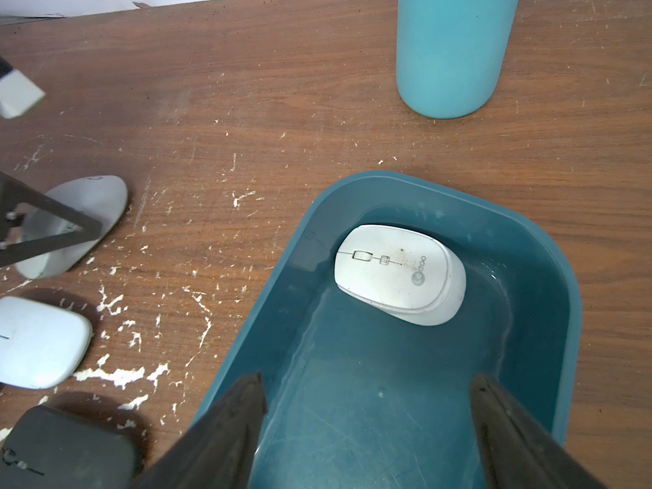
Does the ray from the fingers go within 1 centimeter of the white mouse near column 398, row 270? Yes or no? no
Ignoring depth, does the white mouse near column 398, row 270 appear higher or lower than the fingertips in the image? higher
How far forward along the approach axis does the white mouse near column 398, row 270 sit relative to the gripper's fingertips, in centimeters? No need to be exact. 10 centimeters
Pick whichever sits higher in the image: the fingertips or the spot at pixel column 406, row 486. the fingertips
